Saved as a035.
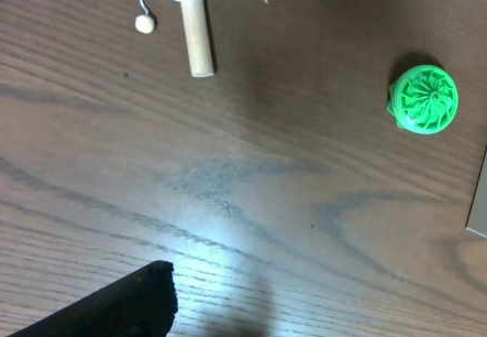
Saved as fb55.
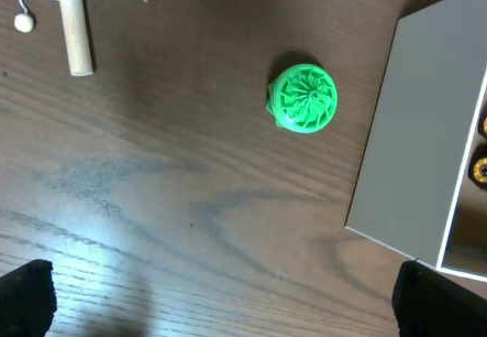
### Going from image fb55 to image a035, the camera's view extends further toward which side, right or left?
Left.

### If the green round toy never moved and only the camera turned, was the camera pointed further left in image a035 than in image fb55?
Yes.

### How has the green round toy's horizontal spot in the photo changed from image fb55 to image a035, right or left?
Right.

